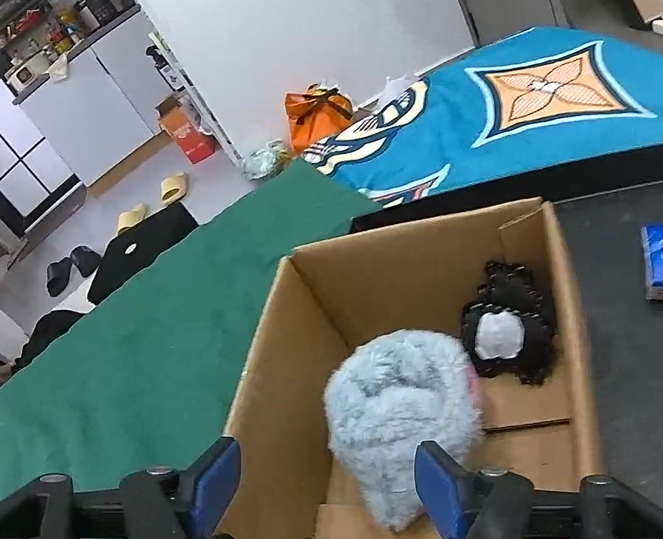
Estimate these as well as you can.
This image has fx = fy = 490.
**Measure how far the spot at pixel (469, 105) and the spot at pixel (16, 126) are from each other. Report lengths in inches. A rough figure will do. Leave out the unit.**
117

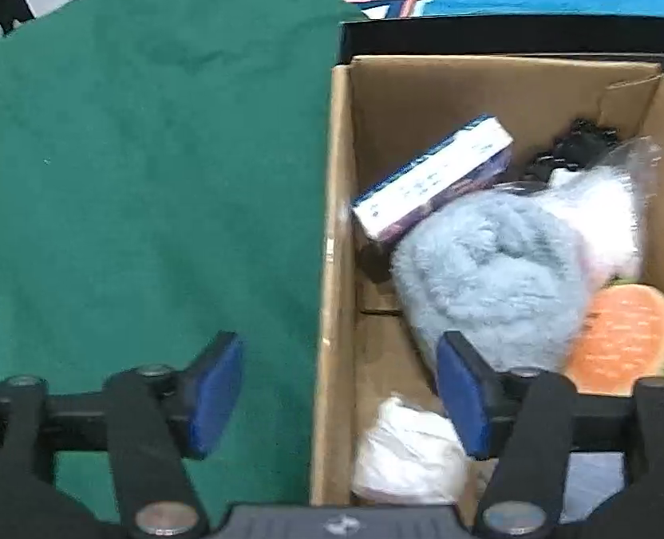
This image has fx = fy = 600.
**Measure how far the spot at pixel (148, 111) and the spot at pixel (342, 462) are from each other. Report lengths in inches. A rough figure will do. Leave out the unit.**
11

